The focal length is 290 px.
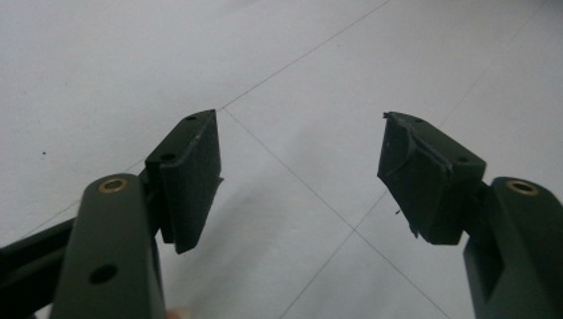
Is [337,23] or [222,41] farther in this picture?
[337,23]

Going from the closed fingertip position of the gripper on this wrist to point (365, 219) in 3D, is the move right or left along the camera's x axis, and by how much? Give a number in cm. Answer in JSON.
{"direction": "right", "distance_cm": 3.5}

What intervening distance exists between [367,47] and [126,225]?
189 millimetres

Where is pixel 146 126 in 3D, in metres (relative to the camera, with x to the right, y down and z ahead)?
(-0.068, -0.016, 0.144)

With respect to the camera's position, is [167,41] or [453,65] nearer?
[167,41]

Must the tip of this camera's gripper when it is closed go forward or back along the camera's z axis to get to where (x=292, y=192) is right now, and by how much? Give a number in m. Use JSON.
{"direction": "forward", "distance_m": 0.031}

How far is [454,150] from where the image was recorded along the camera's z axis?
0.260 feet

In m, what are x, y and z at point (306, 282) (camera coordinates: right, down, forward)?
(0.010, 0.051, 0.119)

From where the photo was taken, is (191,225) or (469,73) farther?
(469,73)

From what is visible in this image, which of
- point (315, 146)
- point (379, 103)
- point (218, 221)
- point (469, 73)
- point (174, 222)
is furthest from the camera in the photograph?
point (469, 73)

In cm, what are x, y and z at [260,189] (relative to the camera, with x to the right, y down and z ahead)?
(-1.0, 1.4, 13.7)

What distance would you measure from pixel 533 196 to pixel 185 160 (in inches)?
3.43

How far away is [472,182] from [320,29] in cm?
16.1

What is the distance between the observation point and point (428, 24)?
0.732 ft

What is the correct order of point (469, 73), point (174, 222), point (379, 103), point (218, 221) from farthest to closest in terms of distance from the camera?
point (469, 73) → point (379, 103) → point (218, 221) → point (174, 222)

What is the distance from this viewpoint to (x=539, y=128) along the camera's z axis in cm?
18.4

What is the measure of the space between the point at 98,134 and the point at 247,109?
0.243 feet

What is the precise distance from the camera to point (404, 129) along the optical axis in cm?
9.5

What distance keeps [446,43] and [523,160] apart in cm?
10.1

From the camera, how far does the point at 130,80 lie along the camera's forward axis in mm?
157

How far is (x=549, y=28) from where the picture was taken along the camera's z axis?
0.806ft

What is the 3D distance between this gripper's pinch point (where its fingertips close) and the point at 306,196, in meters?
0.039

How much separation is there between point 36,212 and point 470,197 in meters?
0.157

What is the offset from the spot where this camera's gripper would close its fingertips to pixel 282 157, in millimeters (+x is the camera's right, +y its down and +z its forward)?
(-4, 4, 39)

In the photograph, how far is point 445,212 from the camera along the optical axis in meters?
0.079

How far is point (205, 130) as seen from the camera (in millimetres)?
96

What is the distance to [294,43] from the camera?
7.50 inches
